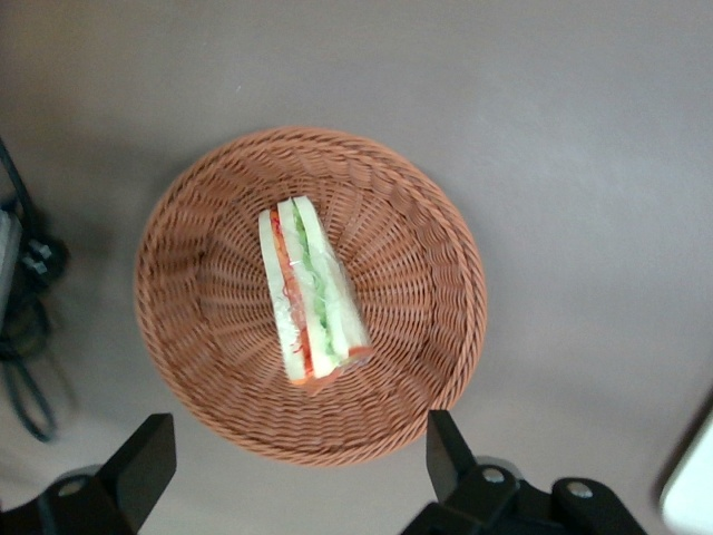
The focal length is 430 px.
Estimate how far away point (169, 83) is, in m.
0.369
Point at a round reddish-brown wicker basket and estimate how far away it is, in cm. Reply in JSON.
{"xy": [425, 223], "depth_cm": 34.9}
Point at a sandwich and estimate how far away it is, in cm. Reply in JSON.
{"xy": [311, 297], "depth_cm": 30.6}
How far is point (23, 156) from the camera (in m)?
0.395
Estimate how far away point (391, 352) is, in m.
0.399
